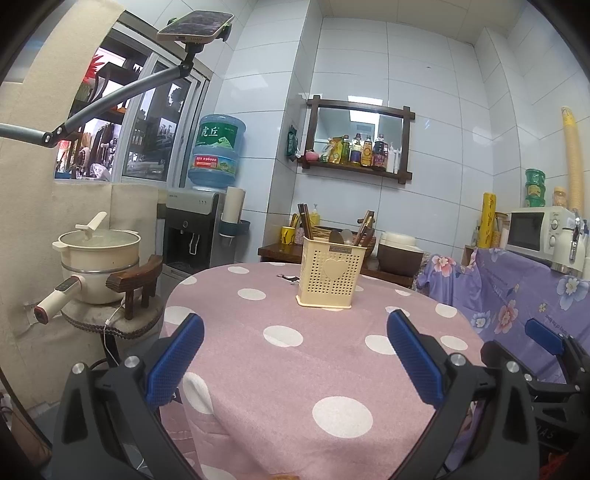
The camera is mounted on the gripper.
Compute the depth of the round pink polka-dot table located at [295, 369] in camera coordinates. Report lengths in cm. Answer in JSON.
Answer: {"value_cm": 28.1}
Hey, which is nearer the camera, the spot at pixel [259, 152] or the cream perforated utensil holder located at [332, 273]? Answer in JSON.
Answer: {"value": "cream perforated utensil holder located at [332, 273]"}
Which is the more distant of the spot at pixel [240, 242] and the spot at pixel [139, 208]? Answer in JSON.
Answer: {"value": "spot at pixel [240, 242]"}
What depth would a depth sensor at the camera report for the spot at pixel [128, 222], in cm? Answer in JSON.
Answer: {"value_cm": 82.8}
